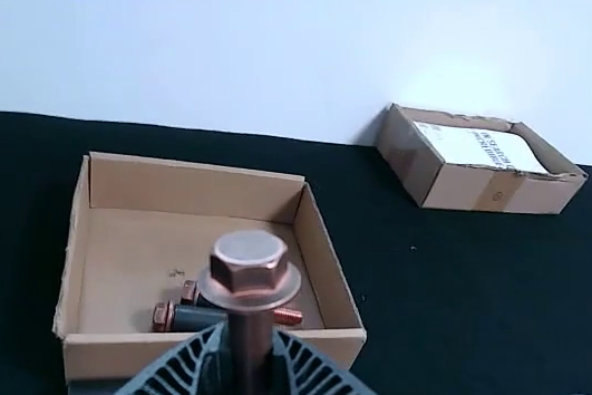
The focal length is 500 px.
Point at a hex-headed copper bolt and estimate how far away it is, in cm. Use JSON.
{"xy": [250, 279], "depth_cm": 10.5}
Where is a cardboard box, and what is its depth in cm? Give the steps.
Pixel: (438, 184)
Edge pixels: (380, 152), (585, 179)
Span in pixels = √((585 − 380)² + (179 − 152)²) = 207 px
True span ≈ 25.5 cm
Distance from the camera = focal length × true span ÷ span in pixels = 500 × 25.5 ÷ 207 = 61.6 cm
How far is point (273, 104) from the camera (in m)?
0.62
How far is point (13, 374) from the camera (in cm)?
30.5
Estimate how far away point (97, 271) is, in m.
0.39
